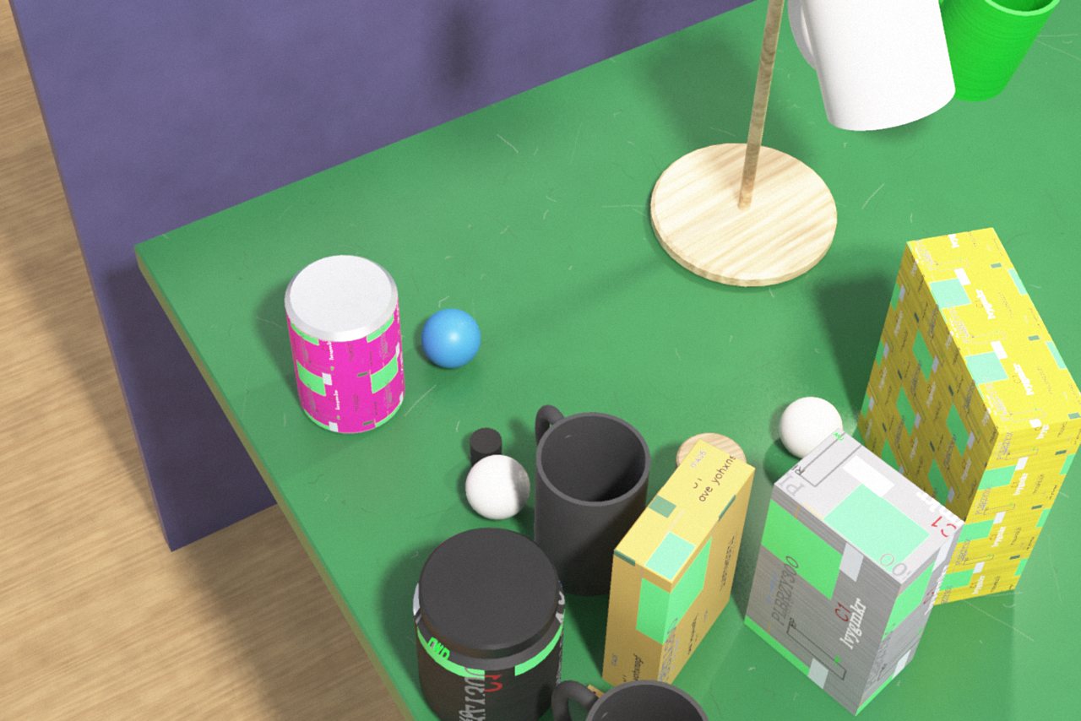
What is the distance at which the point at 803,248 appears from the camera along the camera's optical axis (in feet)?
4.24

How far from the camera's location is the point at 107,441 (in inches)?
77.47

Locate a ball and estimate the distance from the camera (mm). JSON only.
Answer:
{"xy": [497, 487], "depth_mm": 1126}

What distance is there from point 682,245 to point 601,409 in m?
0.16

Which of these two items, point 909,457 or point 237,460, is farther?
point 237,460

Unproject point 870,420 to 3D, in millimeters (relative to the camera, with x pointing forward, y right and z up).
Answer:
(1180, 225, -41)

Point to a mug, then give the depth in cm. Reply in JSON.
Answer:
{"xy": [592, 474], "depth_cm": 113.0}

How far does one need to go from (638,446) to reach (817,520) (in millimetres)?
144

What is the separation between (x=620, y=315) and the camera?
1268 mm

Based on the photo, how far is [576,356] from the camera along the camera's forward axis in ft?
4.08

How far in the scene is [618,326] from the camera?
4.140 feet

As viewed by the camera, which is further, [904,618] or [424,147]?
[424,147]

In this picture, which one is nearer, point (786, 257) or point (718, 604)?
point (718, 604)

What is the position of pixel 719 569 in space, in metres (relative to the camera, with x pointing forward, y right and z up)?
(1.046, 0.108, -0.126)

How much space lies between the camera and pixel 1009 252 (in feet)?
4.31

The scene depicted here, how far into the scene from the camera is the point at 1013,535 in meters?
1.07

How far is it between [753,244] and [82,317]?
3.473ft

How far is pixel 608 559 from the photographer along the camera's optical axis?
1.09 metres

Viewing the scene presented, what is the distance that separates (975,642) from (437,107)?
74.5 cm
